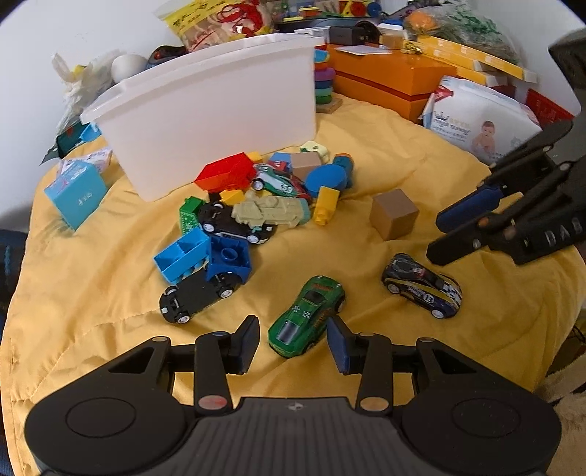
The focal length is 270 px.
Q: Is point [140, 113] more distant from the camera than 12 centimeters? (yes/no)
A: yes
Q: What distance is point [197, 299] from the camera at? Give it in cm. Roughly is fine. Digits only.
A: 20
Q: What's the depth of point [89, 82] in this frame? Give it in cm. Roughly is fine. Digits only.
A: 41
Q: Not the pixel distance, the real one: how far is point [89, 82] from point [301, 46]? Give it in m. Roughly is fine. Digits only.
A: 0.56
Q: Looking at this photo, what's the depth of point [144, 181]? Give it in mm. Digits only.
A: 274
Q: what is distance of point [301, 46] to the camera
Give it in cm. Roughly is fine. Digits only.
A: 22
